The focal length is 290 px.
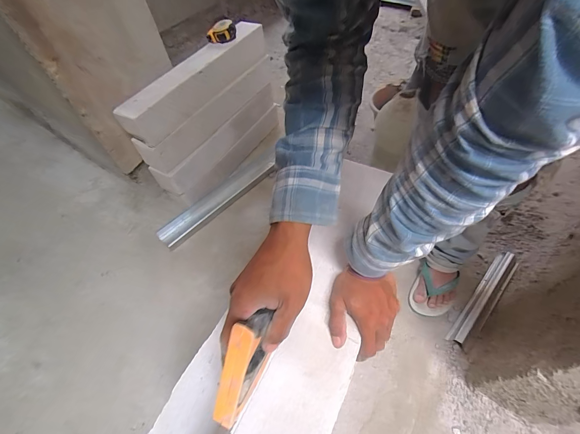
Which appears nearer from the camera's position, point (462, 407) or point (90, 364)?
point (462, 407)

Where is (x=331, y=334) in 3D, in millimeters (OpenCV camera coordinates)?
(58, 165, 405)

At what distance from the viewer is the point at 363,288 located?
1.352ft

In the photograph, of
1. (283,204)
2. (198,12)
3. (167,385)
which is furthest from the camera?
(198,12)

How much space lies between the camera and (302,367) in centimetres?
39.0

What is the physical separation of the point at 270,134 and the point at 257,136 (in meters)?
0.069

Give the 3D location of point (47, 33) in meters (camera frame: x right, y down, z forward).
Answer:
(-0.556, -0.423, 0.665)

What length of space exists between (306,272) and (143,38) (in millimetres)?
911

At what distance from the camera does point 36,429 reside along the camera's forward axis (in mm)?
700

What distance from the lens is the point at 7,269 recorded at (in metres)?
0.940

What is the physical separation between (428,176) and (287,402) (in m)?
0.320

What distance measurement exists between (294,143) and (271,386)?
0.309 meters

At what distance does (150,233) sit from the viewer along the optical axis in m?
1.026

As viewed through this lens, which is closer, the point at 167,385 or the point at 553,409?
the point at 553,409

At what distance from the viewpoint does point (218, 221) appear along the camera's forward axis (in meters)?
1.013

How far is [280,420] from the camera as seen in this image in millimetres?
356

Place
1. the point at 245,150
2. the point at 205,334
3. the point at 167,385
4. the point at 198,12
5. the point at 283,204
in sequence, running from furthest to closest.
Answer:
the point at 198,12
the point at 245,150
the point at 205,334
the point at 167,385
the point at 283,204

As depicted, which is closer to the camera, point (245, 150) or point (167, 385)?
point (167, 385)

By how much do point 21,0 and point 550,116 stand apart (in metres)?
0.925

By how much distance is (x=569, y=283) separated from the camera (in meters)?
0.528

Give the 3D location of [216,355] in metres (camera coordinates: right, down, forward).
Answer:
(-0.102, 0.193, 0.404)

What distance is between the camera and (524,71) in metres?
0.154

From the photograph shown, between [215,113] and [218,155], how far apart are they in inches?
5.75
